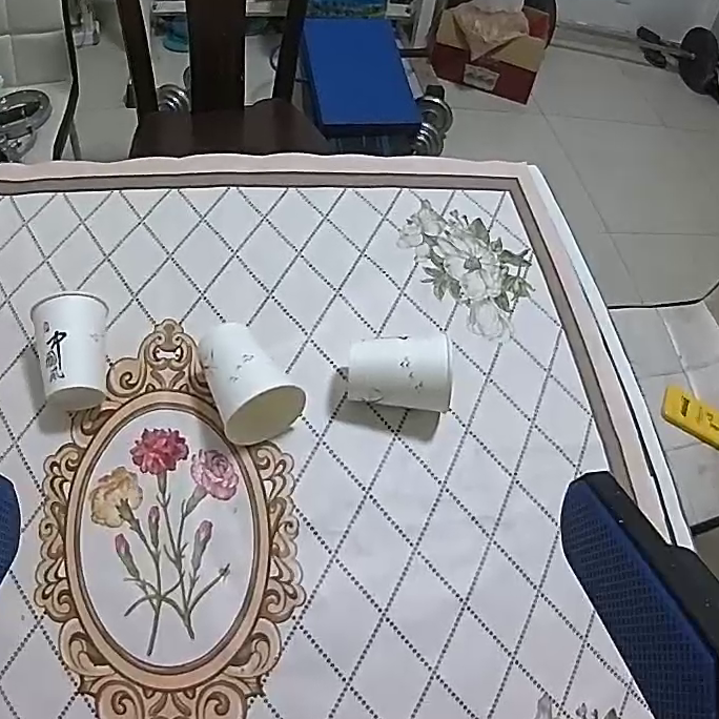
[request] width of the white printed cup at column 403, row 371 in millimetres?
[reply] Approx. 59 mm.
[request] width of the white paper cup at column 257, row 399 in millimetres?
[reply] Approx. 60 mm.
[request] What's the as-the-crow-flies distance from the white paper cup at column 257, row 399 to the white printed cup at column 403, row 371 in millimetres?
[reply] Approx. 127 mm.
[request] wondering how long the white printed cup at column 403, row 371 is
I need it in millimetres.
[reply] Approx. 88 mm.
